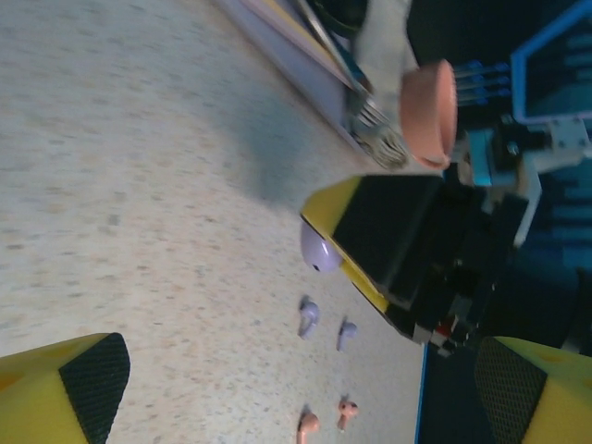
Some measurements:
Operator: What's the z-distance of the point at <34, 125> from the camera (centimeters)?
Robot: 14 cm.
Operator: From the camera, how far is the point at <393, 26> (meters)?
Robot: 0.41 m.
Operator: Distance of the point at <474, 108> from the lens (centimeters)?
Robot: 72 cm.
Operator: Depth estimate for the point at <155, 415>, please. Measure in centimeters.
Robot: 20 cm.
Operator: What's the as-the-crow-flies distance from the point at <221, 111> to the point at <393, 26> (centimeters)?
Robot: 28 cm.
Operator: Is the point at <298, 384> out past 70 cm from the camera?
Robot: No.
